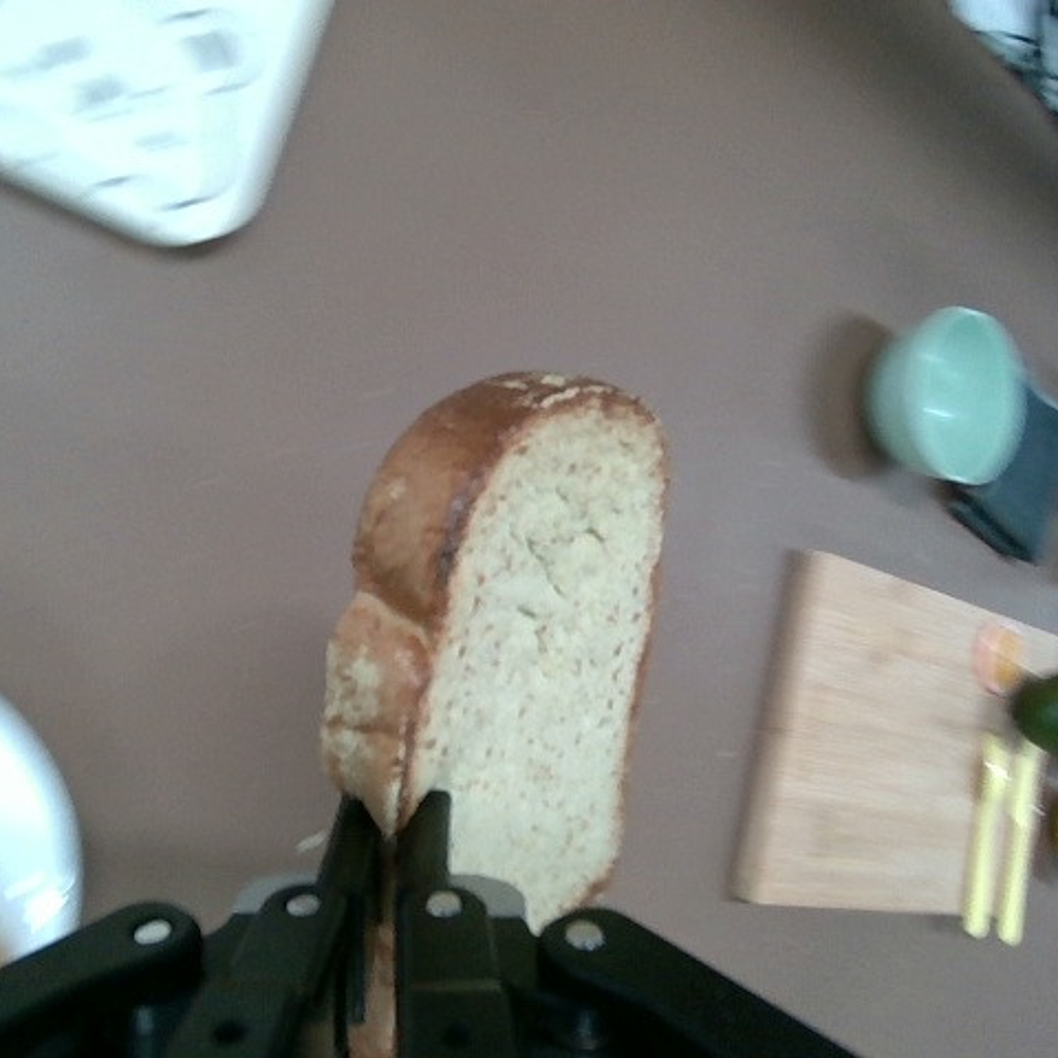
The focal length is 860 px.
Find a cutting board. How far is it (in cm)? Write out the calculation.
Location: (878, 715)
Opposite edges: (870, 909), (933, 591)
Size in pixels = √((933 - 870)² + (909 - 591)²) = 324 px
True size ≈ 23.6 cm
Distance = focal length × true size / size in pixels = 860 × 23.6 / 324 = 62.6 cm
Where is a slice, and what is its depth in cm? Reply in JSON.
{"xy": [486, 651], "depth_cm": 15.5}
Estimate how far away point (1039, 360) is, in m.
0.72
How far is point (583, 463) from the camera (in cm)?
16.4
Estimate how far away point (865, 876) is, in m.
0.60
